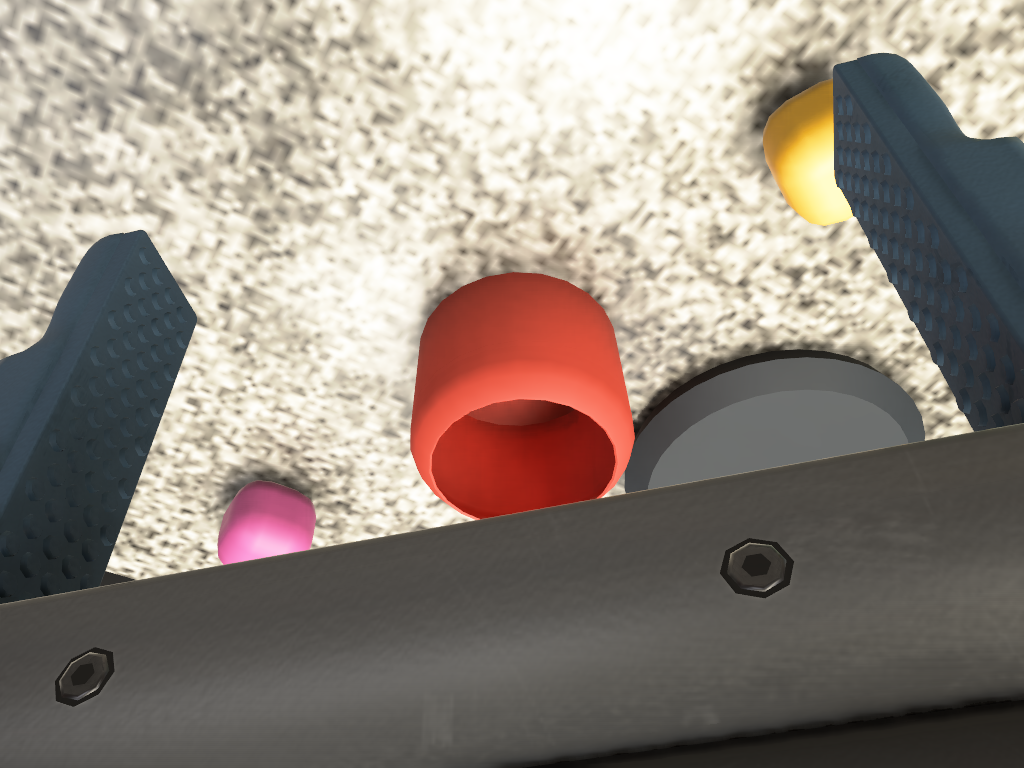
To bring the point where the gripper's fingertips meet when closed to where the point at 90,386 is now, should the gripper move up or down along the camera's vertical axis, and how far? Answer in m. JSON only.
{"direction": "down", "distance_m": 0.030}

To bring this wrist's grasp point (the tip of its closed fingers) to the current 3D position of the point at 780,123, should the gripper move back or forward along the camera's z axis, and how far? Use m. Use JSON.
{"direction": "forward", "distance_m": 0.104}

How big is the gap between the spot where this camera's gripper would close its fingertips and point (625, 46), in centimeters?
12.8

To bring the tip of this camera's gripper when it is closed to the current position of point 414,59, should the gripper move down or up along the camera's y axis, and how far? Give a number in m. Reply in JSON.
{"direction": "up", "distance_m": 0.061}

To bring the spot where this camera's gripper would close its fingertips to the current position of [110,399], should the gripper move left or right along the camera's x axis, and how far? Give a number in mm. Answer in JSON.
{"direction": "left", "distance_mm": 53}

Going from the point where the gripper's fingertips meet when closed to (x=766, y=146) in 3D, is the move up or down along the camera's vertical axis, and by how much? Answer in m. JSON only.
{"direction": "up", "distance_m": 0.037}

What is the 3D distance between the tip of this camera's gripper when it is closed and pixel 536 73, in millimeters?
124

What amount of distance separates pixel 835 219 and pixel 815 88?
3.6 cm

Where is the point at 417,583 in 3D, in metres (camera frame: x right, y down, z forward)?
(-0.007, 0.015, 0.069)

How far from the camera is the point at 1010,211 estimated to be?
0.102 meters

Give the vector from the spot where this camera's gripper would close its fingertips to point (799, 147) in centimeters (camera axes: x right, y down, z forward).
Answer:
(8.1, -3.3, 9.6)

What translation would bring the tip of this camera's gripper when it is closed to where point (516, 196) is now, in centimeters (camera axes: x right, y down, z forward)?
(0.6, -2.9, 13.6)

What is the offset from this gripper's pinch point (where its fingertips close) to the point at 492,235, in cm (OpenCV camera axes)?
(-0.2, -1.8, 14.5)

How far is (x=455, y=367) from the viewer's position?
27.9cm

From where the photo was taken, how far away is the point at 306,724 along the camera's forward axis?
6.3 cm

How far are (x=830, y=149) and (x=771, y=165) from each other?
1.9 centimetres

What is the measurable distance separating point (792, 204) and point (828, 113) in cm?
2.7

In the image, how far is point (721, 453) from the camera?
34.4cm

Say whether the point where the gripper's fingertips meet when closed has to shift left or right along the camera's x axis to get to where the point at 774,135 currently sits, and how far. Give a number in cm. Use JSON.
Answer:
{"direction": "right", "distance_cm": 7.7}

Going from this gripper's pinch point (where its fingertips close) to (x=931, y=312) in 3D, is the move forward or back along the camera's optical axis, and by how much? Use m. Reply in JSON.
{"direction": "back", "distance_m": 0.038}
